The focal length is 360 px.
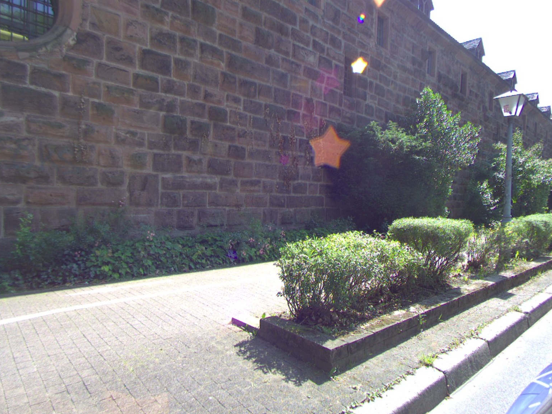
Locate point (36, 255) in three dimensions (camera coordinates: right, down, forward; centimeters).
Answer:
(-340, 66, 491)

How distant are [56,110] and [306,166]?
262 inches

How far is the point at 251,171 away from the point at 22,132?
4.98 metres

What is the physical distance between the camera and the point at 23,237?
5.04 m

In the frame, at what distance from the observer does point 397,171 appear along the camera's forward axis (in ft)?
37.8

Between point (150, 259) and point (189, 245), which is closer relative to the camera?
point (150, 259)

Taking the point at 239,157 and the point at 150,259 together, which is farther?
the point at 239,157

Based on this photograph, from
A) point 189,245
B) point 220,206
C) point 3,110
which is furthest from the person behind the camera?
point 220,206

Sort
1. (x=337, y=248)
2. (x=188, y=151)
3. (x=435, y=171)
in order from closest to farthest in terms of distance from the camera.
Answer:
(x=188, y=151) < (x=337, y=248) < (x=435, y=171)

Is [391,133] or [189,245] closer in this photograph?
[189,245]

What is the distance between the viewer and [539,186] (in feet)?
73.7

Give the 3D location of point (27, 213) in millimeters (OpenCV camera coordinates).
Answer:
(-4176, 108, 5800)

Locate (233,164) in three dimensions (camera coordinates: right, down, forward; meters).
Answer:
(-1.07, -1.02, 8.80)

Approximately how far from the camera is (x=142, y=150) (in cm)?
717

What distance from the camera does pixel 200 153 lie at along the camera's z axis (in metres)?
8.14

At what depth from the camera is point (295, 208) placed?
1048 centimetres

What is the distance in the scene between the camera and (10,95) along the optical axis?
5.57 m

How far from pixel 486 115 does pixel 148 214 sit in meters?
21.2

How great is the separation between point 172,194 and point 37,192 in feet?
8.35

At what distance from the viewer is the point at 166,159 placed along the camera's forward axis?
753 centimetres

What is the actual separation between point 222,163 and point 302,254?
110 inches

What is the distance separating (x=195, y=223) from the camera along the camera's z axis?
809cm

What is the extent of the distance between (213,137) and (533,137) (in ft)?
99.3
